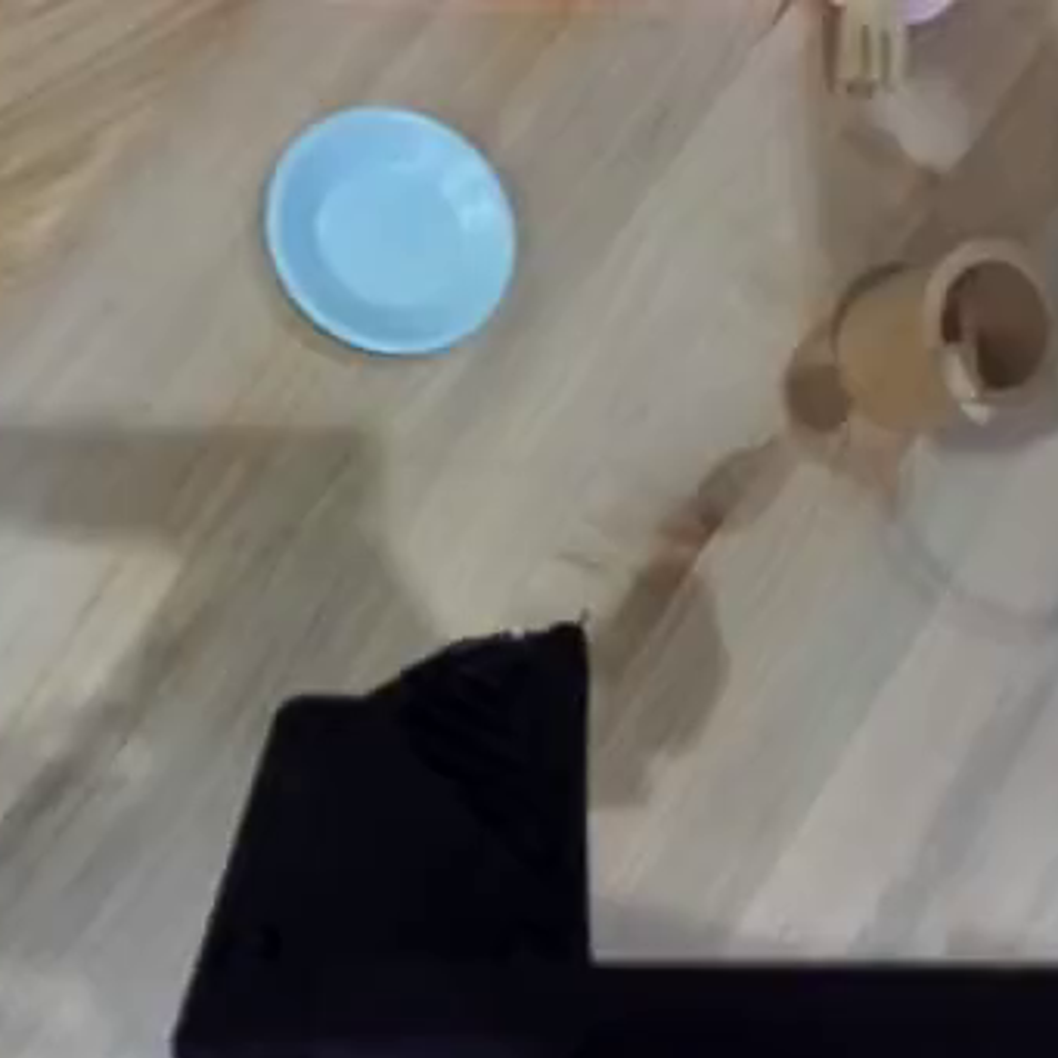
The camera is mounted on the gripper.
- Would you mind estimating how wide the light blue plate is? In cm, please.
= 8.1
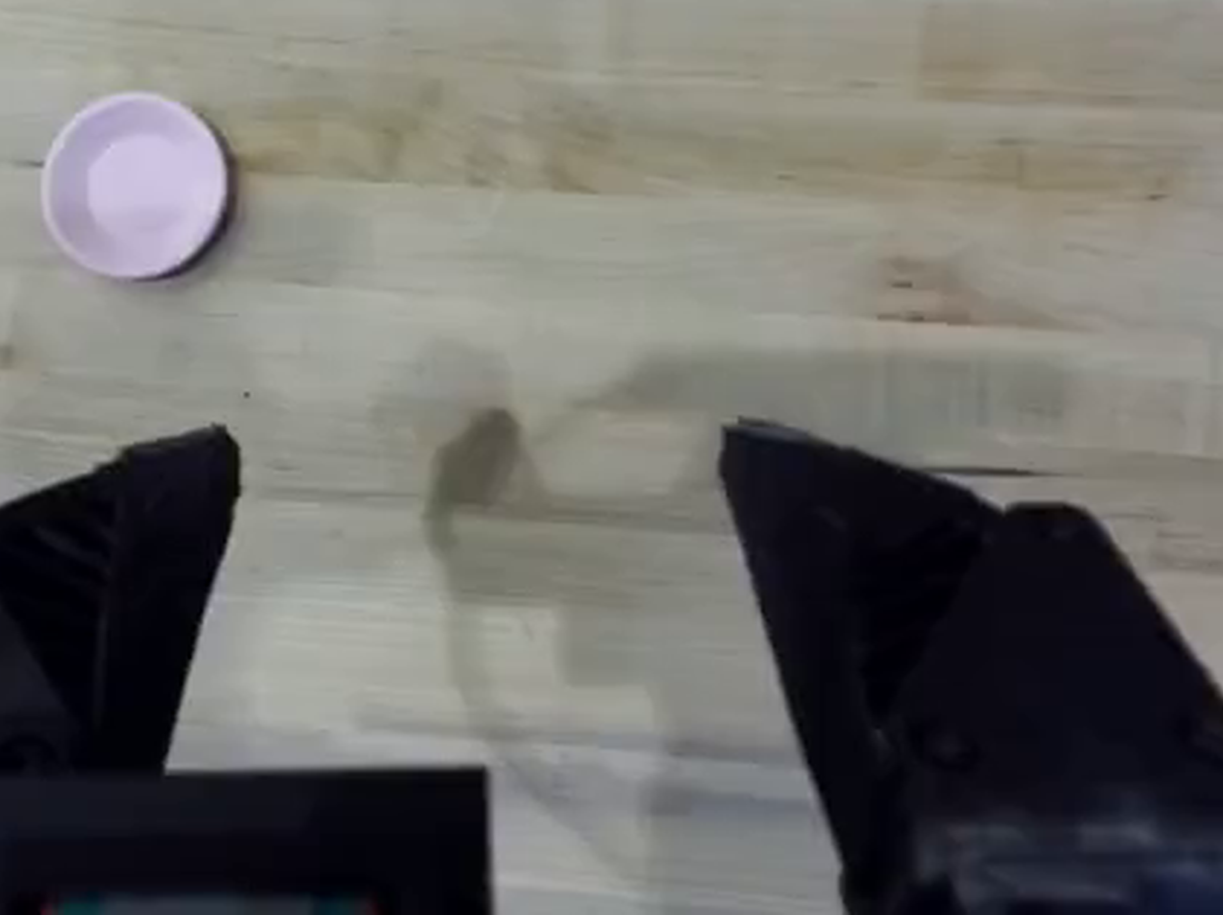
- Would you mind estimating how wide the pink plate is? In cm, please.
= 8.2
